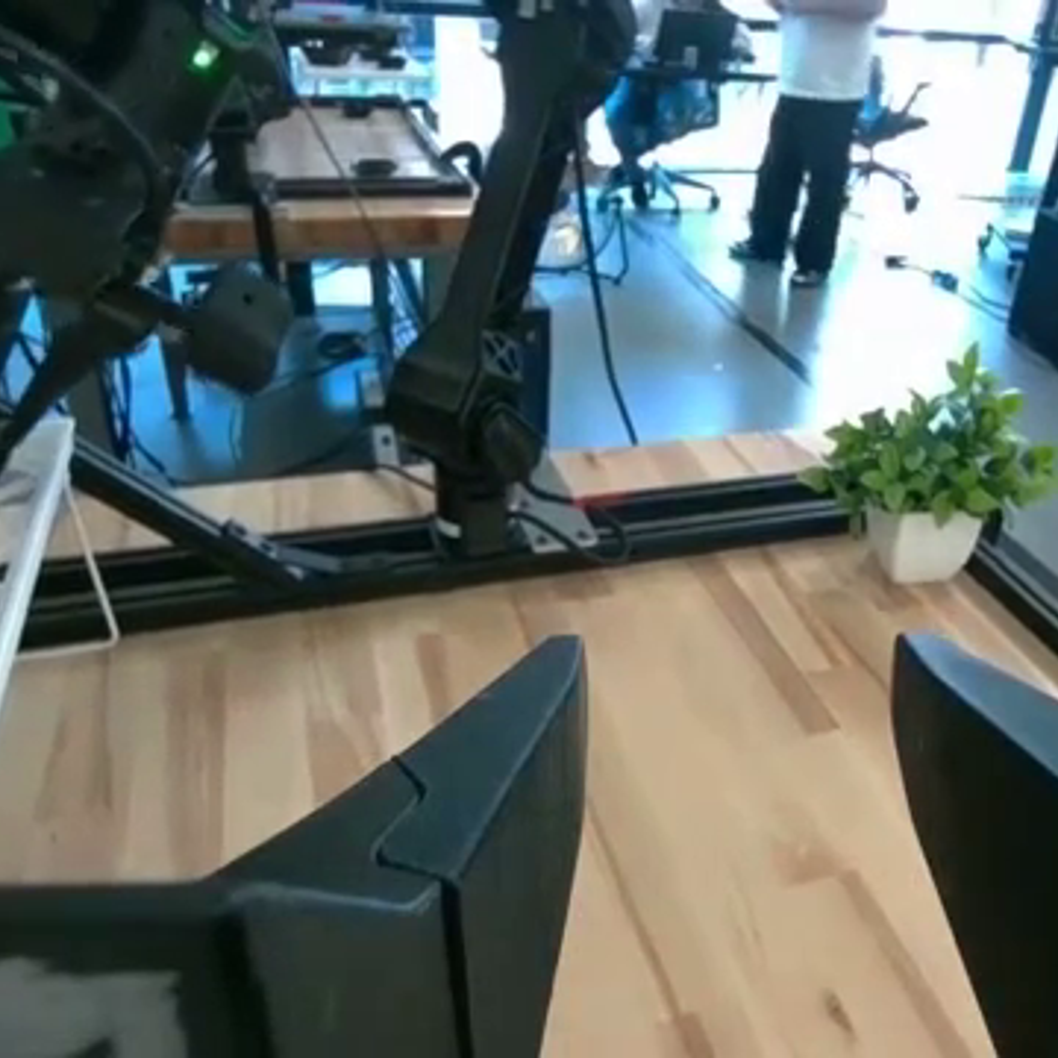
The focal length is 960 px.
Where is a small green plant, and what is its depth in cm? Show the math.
Position in the image: (941, 459)
Endpoints: (849, 513), (1012, 419)
Apparent size = √((1012 - 849)² + (513 - 419)²) = 188 px
Actual size ≈ 13.1 cm
Distance = focal length × actual size / apparent size = 960 × 13.1 / 188 = 66.9 cm
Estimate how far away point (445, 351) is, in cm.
61.7
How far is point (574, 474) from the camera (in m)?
0.82
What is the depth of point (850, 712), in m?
0.60
